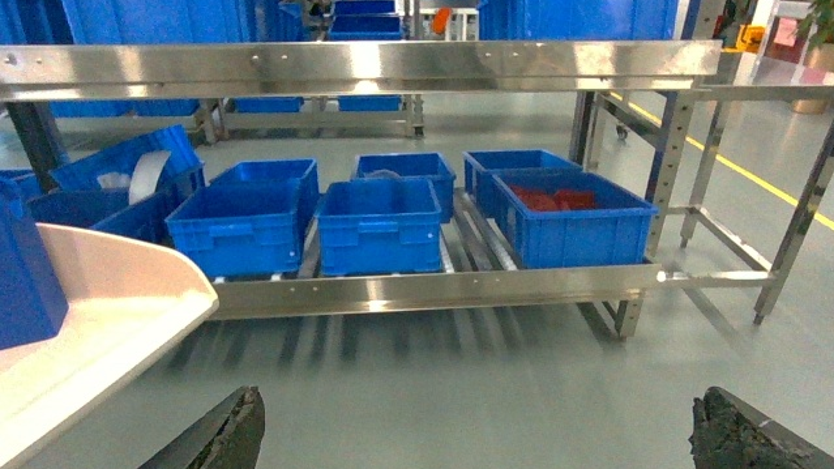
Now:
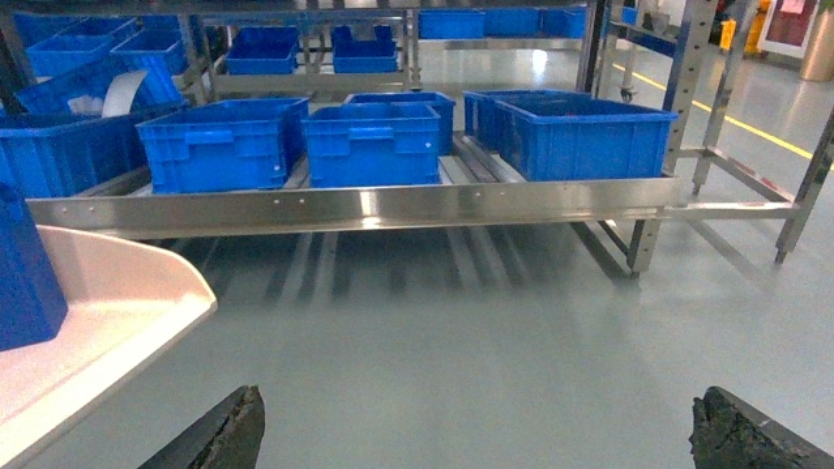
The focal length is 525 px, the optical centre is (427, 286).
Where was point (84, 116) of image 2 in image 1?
[112, 194]
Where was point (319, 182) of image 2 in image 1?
[330, 269]
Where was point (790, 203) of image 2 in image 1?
[766, 272]
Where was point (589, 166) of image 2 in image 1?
[577, 253]
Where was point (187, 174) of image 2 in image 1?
[211, 261]
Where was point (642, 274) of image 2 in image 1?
[629, 339]
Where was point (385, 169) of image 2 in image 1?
[391, 257]
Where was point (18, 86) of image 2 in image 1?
[50, 157]
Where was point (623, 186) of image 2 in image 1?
[608, 272]
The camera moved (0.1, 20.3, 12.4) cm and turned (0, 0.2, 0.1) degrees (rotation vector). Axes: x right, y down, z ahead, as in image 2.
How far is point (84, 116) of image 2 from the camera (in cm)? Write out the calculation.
Match in image 1: (112, 194)
Lens distortion: small
Without the rotation = (112, 194) rotated by (0, -0.2, -0.1) degrees = (109, 194)
Disparity in y = 194 - 116 = 78 px
Pixels from centre = 194 - 286 = -92 px
Depth = (focal length · move down - pixels from centre · move ahead) / disparity = (525 · 20.3 - (-92) · 12.4) / 78 = (10657.5 - (-1140.8)) / 78 = 11798.3 / 78 = 151.3 cm
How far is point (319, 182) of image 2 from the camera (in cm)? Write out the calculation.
Match in image 1: (330, 269)
Lens distortion: small
Without the rotation = (330, 269) rotated by (0, -0.2, -0.1) degrees = (328, 269)
Disparity in y = 269 - 182 = 87 px
Pixels from centre = 269 - 286 = -17 px
Depth = (focal length · move down - pixels from centre · move ahead) / disparity = (525 · 20.3 - (-17) · 12.4) / 87 = (10657.5 - (-210.8)) / 87 = 10868.3 / 87 = 124.9 cm
